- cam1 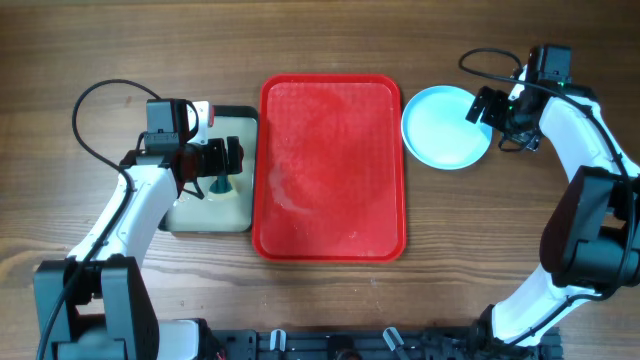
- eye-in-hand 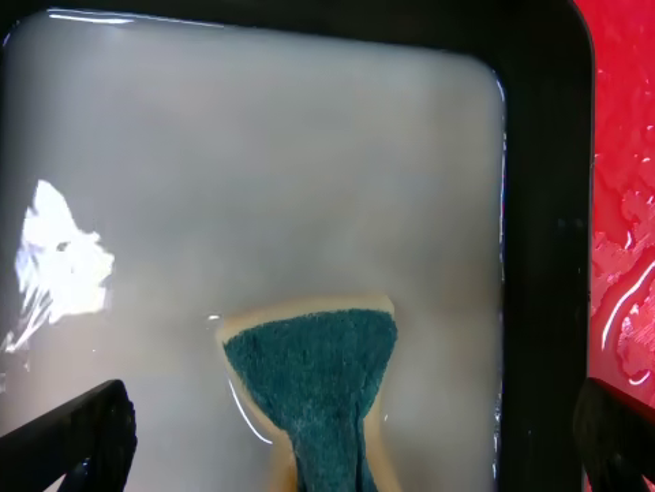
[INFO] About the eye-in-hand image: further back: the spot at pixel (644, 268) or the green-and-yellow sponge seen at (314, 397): The spot at pixel (644, 268)
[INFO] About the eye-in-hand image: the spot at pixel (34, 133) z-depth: 145 mm
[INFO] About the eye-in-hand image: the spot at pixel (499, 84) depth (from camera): 162 mm
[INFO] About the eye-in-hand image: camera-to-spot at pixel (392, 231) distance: 157 mm
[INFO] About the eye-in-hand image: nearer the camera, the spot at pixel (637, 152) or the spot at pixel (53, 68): The spot at pixel (53, 68)
